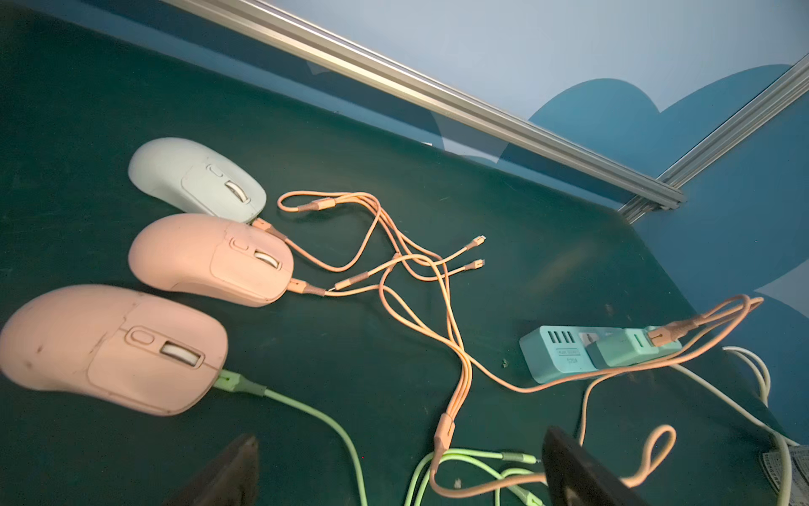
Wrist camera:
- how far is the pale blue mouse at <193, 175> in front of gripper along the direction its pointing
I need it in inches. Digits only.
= 6.8
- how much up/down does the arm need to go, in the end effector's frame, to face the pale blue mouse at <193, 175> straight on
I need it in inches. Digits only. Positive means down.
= -2.0
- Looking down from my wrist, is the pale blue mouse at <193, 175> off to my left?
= yes
